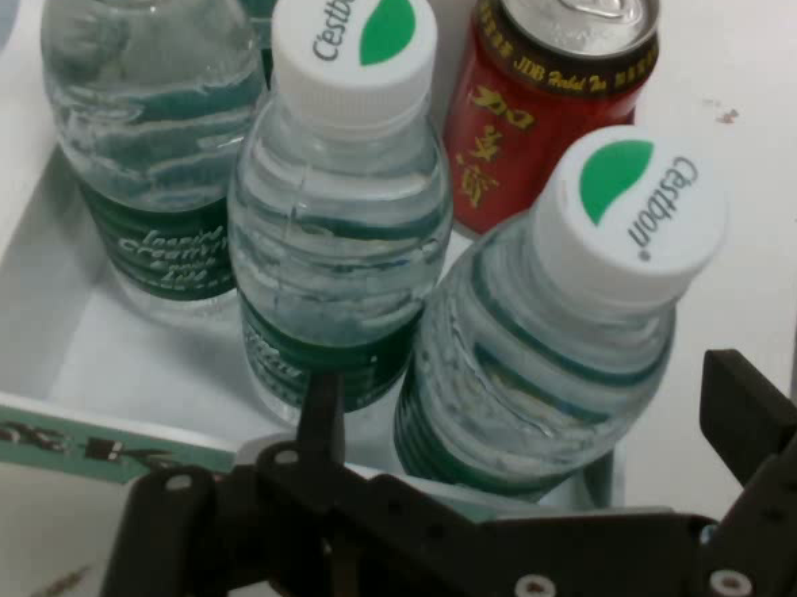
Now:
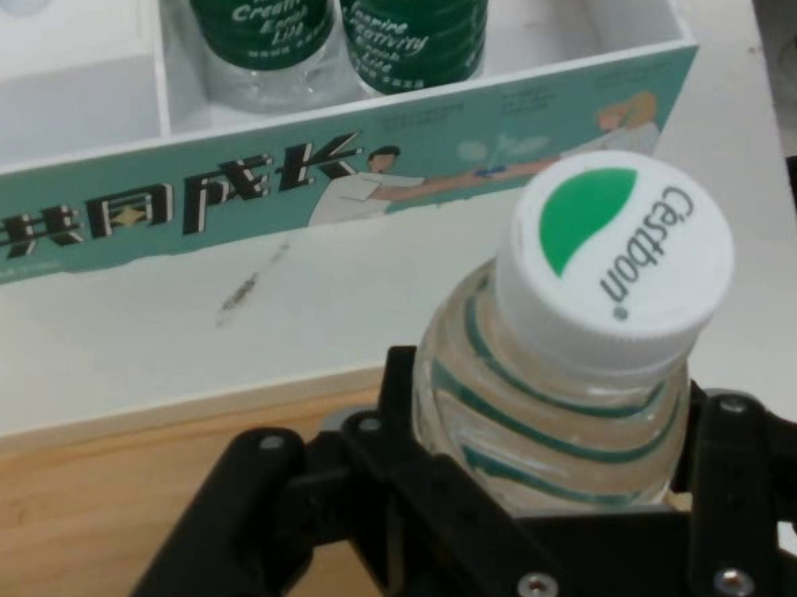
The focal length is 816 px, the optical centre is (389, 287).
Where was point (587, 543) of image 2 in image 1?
on the gripper
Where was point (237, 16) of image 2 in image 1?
[123, 245]
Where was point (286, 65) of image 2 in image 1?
[178, 299]
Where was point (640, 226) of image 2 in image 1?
moved
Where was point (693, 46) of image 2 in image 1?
hidden
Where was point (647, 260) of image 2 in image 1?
moved
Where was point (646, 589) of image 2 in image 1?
on the gripper
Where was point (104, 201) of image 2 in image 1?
out of view
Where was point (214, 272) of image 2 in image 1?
out of view
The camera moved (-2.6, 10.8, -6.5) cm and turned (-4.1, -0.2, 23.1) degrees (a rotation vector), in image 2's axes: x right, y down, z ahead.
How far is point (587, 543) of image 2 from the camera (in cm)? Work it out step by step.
Same point in image 1: it moves with the camera, so can't triangulate
Depth: about 11.3 cm
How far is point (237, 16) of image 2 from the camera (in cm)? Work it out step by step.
Same point in image 1: (123, 245)
Lens distortion: small
With the camera's turn undone = (123, 245) rotated by (4.1, 0.2, -23.1) degrees = (119, 295)
Disparity in y = 295 - 16 = 279 px
Pixels from centre = 295 - 287 = 8 px
Depth = (focal length * move down - pixels from centre * move ahead) / disparity = (816 * 10.8 - 8 * (-6.5)) / 279 = (8812.8 - (-52)) / 279 = 8864.8 / 279 = 31.8 cm
